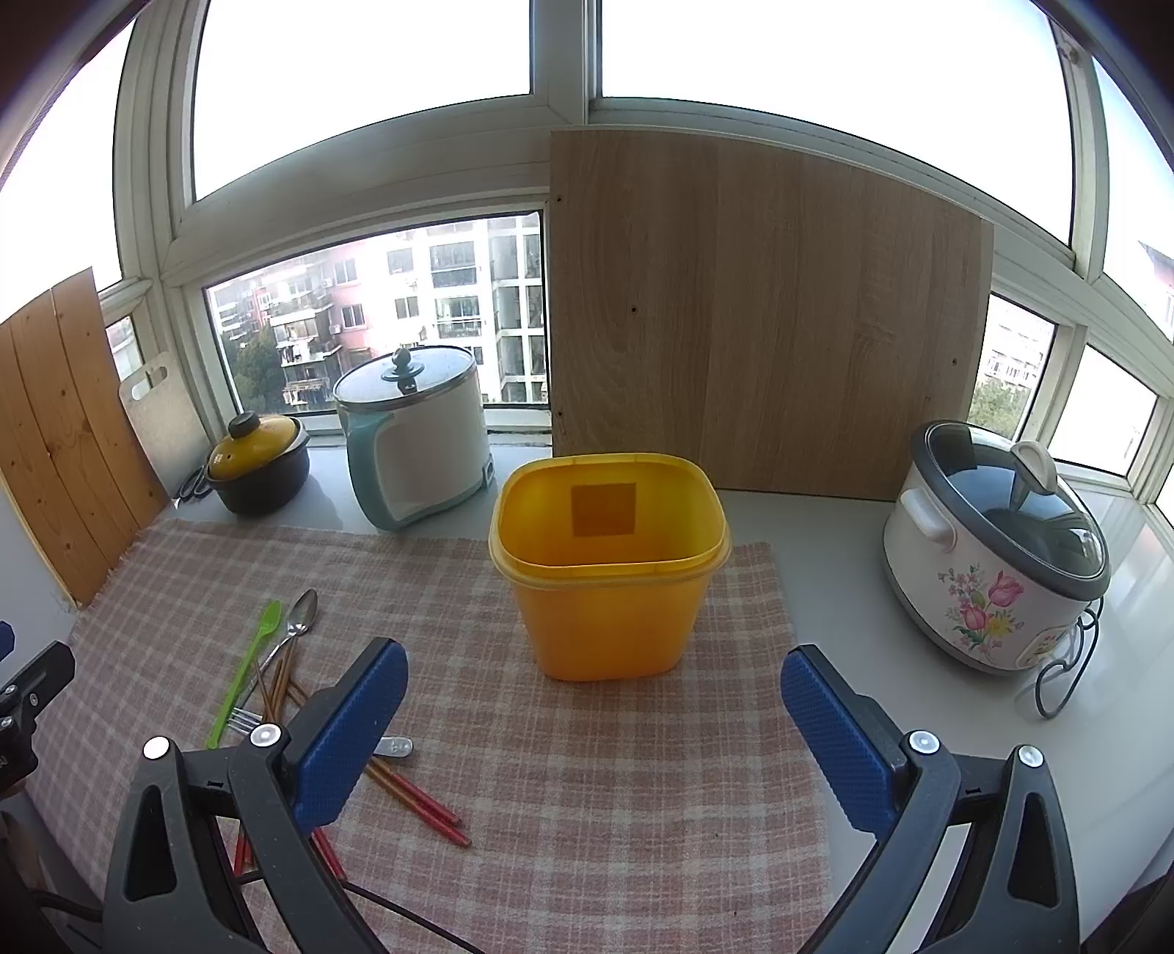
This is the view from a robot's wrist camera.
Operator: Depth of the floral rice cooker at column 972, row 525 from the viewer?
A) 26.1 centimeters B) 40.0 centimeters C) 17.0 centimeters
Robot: A)
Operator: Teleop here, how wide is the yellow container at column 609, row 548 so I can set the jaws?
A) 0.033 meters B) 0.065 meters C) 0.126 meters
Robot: C)
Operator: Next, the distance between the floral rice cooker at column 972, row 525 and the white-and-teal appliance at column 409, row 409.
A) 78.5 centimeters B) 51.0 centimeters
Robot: B)
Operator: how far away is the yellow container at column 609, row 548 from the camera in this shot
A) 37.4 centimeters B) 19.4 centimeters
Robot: A)
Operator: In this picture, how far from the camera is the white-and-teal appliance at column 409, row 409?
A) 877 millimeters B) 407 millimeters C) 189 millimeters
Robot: B)
